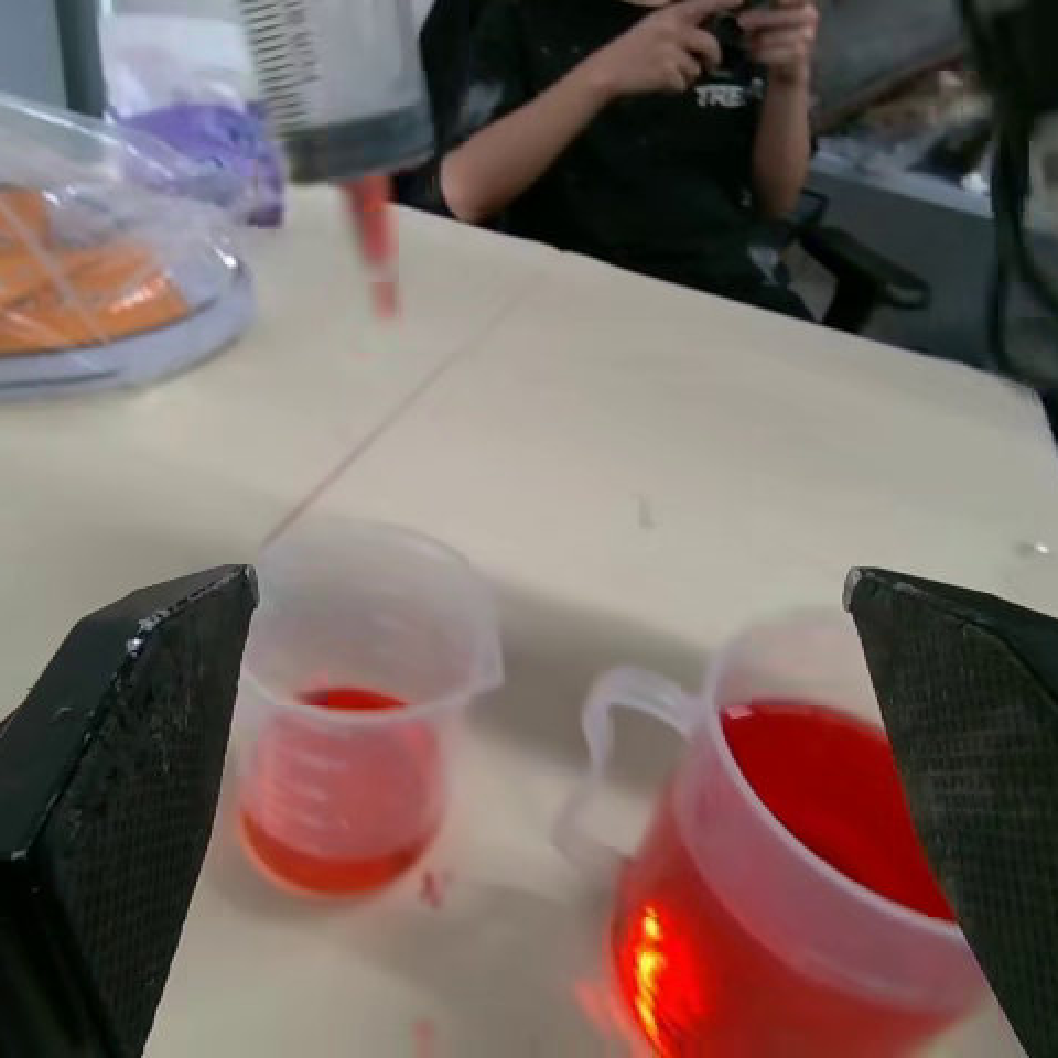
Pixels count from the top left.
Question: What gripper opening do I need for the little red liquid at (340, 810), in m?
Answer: approx. 0.058 m

